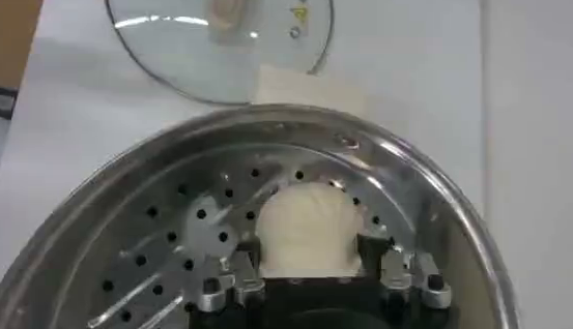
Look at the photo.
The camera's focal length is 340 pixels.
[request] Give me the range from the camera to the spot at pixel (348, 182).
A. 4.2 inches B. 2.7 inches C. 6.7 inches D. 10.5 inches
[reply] D
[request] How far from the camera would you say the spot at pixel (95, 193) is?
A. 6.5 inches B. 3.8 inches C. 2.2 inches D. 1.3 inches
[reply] A
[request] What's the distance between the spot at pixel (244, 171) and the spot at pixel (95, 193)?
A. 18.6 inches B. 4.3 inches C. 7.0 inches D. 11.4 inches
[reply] B
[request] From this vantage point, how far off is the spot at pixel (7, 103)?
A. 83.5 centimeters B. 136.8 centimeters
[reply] A
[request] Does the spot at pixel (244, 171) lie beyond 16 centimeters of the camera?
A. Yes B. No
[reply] A
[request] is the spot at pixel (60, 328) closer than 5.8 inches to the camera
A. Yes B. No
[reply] B
